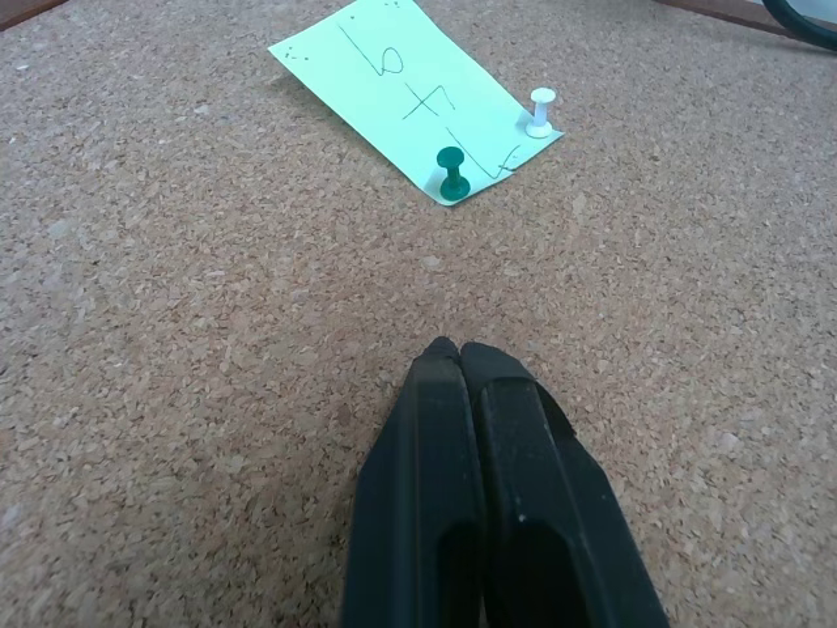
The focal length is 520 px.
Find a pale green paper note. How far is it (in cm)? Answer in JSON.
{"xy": [375, 59], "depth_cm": 15.5}
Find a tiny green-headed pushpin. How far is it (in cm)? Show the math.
Location: (454, 189)
Opposite edges: (451, 146), (456, 200)
Size in the image = sqrt((456 - 451)^2 + (200 - 146)^2) = 54 px
Physical size: about 1.4 cm
Depth = focal length * physical size / size in the image = 520 * 1.4 / 54 = 13.5 cm
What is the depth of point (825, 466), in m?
0.10
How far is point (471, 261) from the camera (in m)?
0.12
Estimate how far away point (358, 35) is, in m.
0.15
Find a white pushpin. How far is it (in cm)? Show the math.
Location: (539, 130)
Opposite edges: (538, 138), (544, 87)
Size in the image = sqrt((544 - 538)^2 + (138 - 87)^2) = 51 px
Physical size: about 1.4 cm
Depth = focal length * physical size / size in the image = 520 * 1.4 / 51 = 14.3 cm
